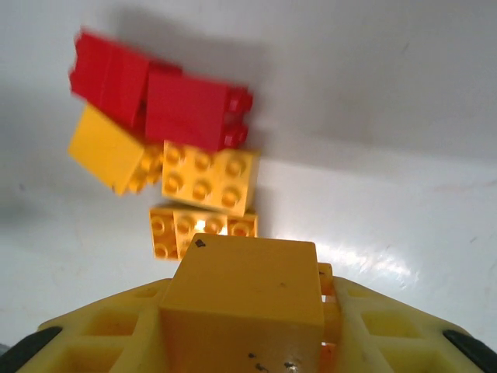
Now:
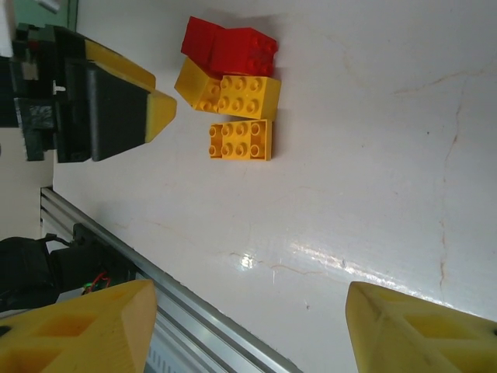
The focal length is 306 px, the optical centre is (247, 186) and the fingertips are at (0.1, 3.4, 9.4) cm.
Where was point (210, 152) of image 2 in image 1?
[157, 254]
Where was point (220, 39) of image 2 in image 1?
[161, 87]
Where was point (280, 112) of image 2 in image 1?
[262, 191]
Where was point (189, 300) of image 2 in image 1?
out of view
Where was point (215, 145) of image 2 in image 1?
[166, 245]
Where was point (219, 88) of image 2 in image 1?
[160, 159]
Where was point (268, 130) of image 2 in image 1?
[257, 230]
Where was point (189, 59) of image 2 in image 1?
[94, 109]
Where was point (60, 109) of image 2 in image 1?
out of view
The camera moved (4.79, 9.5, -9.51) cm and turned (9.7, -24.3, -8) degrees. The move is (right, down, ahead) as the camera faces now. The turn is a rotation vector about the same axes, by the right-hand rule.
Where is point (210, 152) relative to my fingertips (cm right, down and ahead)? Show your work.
In image 1: (157, 254)
Lens distortion: small
Corrected for the turn = (157, 254) rotated by (-9.7, 24.3, 8) degrees = (276, 303)
Disparity in y = 303 - 152 = 151 px
Pixels from centre = 303 - 186 = 117 px
Depth = (focal length × move down - pixels from centre × move ahead) / disparity = (306 × 9.5 - 117 × (-9.51)) / 151 = (2907 - (-1112.67)) / 151 = 4019.67 / 151 = 26.6 cm
Right of the camera = (x - centre x) × depth / focal length = (210 - 247) × 26.6 / 306 = -3.2 cm
Down from the camera = (y - centre y) × depth / focal length = (152 - 186) × 26.6 / 306 = -3.0 cm
From the fingertips = (right, down, depth) - fingertips = (-3.2, -3.0, 26.6) - (0.1, 3.4, 9.4) = (-3.3, -6.4, 17.2) cm
Would closing now pinch that exact spot? no
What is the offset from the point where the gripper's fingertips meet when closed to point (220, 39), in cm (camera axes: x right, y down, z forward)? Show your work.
In image 1: (161, 87)
Lens distortion: small
Corrected for the turn = (161, 87) rotated by (-9.7, 24.3, 8) degrees = (304, 142)
Disparity in y = 142 - 39 = 103 px
Pixels from centre = 142 - 186 = -44 px
Depth = (focal length × move down - pixels from centre × move ahead) / disparity = (306 × 9.5 - (-44) × (-9.51)) / 103 = (2907 - 418.44) / 103 = 2488.56 / 103 = 24.2 cm
Right of the camera = (x - centre x) × depth / focal length = (220 - 247) × 24.2 / 306 = -2.1 cm
Down from the camera = (y - centre y) × depth / focal length = (39 - 186) × 24.2 / 306 = -11.6 cm
From the fingertips = (right, down, depth) - fingertips = (-2.1, -11.6, 24.2) - (0.1, 3.4, 9.4) = (-2.2, -15.0, 14.8) cm
Would closing now pinch that exact spot? no
